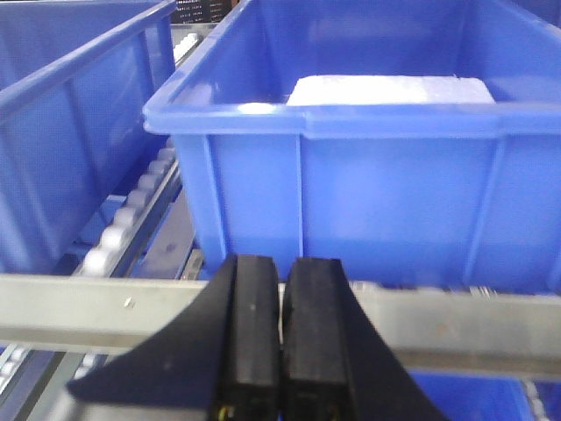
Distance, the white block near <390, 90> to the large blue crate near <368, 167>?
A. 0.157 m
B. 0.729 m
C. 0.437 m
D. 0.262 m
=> D
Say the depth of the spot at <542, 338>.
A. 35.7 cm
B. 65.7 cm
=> A
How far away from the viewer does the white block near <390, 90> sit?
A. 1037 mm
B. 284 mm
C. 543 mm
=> C
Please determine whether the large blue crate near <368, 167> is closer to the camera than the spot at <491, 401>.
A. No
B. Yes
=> B
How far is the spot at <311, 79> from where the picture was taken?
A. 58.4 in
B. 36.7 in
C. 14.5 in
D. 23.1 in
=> D
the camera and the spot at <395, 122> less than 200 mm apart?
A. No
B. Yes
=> A
